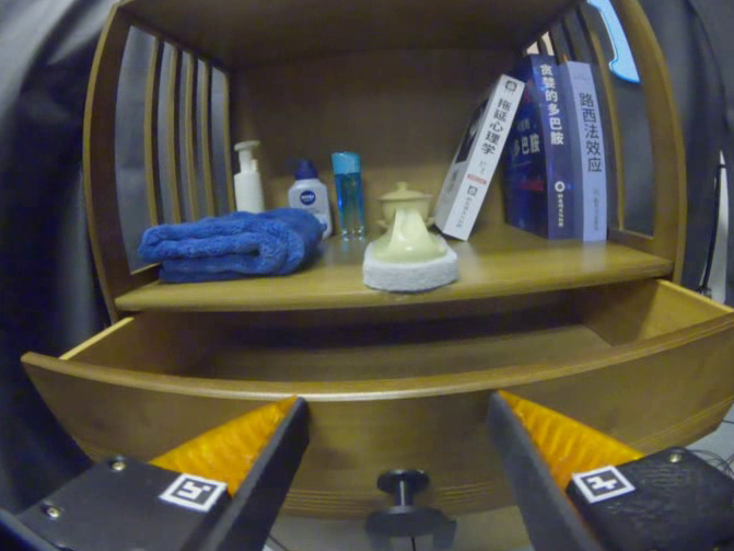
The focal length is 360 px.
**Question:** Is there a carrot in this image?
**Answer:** no

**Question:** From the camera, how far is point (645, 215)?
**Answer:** The camera is 29.4cm from point (645, 215).

